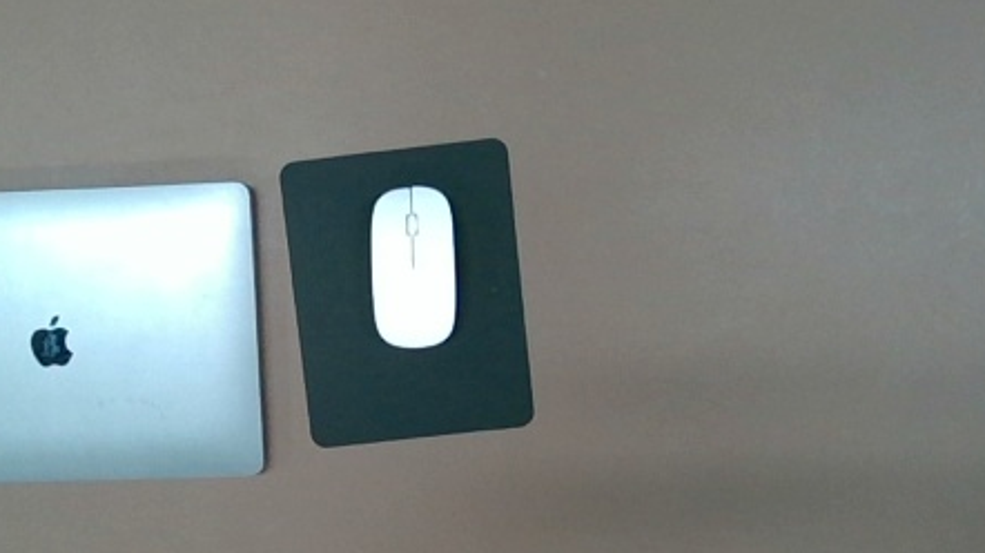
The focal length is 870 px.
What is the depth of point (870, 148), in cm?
61.5
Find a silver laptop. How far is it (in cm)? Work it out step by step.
Pixel: (38, 335)
Edge pixels: (43, 192), (55, 480)
Size in the image = √((55 - 43)² + (480 - 192)²) = 288 px
Actual size ≈ 21.0 cm
Distance = focal length · actual size / size in the image = 870 · 21.0 / 288 = 63.4 cm
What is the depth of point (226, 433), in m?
0.633
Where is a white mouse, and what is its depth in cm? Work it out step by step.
Pixel: (411, 226)
Edge pixels: (411, 188), (416, 346)
Size in the image = √((416 - 411)² + (346 - 188)²) = 158 px
Actual size ≈ 11.2 cm
Distance = focal length · actual size / size in the image = 870 · 11.2 / 158 = 61.7 cm
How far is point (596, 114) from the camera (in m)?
0.615
